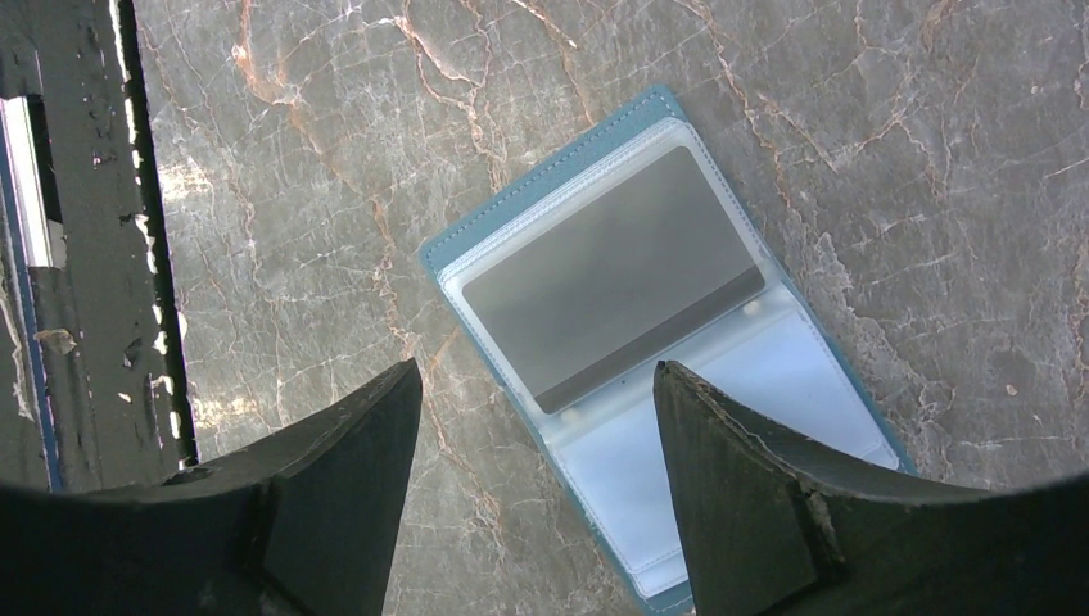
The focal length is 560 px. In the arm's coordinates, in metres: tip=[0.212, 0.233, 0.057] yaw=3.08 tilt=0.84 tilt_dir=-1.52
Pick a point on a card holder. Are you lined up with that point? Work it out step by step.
Card holder: at (606, 272)
Where the gripper would land if it went straight down: (551, 354)
Gap right in the image ≈ 0.018 m
Gap up in the image ≈ 0.027 m
Image right, in the arm's axes = (cos(yaw), sin(yaw)) = (cos(3.08), sin(3.08)) = (-0.998, 0.062)
Image up, in the arm's axes = (-sin(yaw), cos(yaw)) = (-0.062, -0.998)
Move = gap right × image right + gap up × image up = 0.018 × (-0.998, 0.062) + 0.027 × (-0.062, -0.998) = (-0.020, -0.026) m
New position = tip + move = (0.212, 0.233) + (-0.020, -0.026) = (0.192, 0.207) m
Distance to move = √((-0.020)² + (-0.026)²) = 0.033 m
Lined up (within 0.02 m)? 0.033 ≥ 0.02, so no
